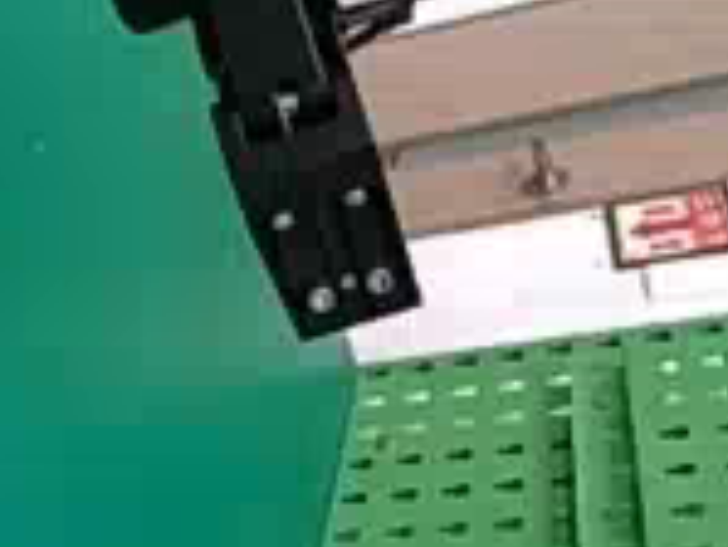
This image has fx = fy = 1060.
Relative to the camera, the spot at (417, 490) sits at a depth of 39.9 in.
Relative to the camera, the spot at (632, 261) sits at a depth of 58.2 in.
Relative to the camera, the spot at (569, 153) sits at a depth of 70.6 in.
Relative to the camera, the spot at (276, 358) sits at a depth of 37.7 in.
